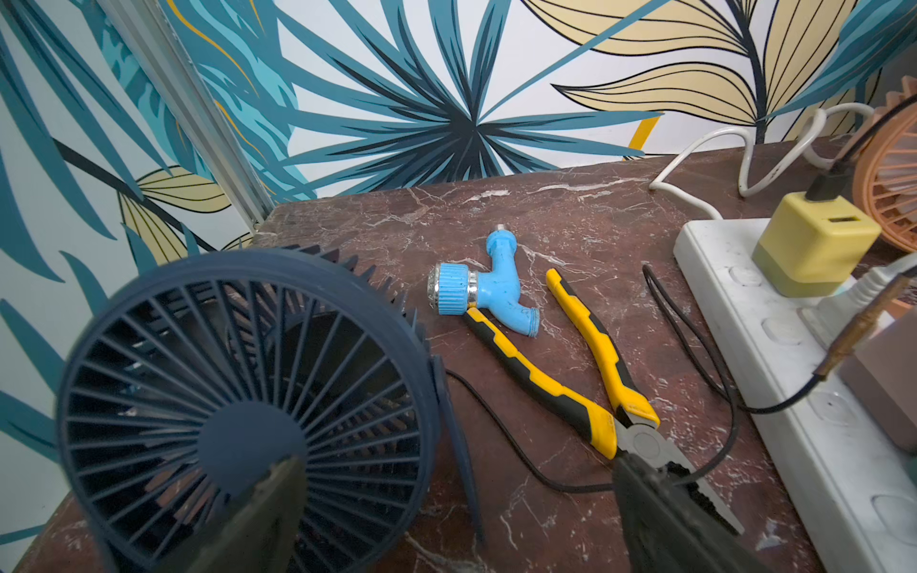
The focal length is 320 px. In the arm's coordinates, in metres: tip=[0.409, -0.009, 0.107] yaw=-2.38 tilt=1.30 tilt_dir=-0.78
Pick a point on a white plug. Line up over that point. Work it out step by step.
White plug: pixel (826, 317)
Where the gripper would land: (477, 545)
Offset right in the image ≈ 0.202 m
Offset up in the image ≈ 0.084 m
Image right, in the arm's axes = (cos(yaw), sin(yaw)) = (cos(-2.38), sin(-2.38)) = (-0.724, -0.690)
Image up, in the arm's axes = (-sin(yaw), cos(yaw)) = (0.690, -0.724)
Move = offset right · image right + offset up · image up = 0.202 · (-0.724, -0.690) + 0.084 · (0.690, -0.724) = (-0.088, -0.200) m
Goal = tip + move = (0.409, -0.009) + (-0.088, -0.200) = (0.321, -0.209) m
Length of the move = √((-0.088)² + (-0.200)²) = 0.219 m
Lined up to begin with (within 0.02 m)? 0.219 ≥ 0.02, so no
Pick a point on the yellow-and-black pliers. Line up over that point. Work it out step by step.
Yellow-and-black pliers: pixel (616, 432)
Where the gripper would land: (477, 545)
Offset right in the image ≈ 0.078 m
Offset up in the image ≈ 0.041 m
Image right, in the arm's axes = (cos(yaw), sin(yaw)) = (cos(-2.38), sin(-2.38)) = (-0.724, -0.690)
Image up, in the arm's axes = (-sin(yaw), cos(yaw)) = (0.690, -0.724)
Move = offset right · image right + offset up · image up = 0.078 · (-0.724, -0.690) + 0.041 · (0.690, -0.724) = (-0.028, -0.084) m
Goal = tip + move = (0.409, -0.009) + (-0.028, -0.084) = (0.381, -0.093) m
Length of the move = √((-0.028)² + (-0.084)²) = 0.089 m
Lined up to begin with (within 0.02 m)? 0.089 ≥ 0.02, so no
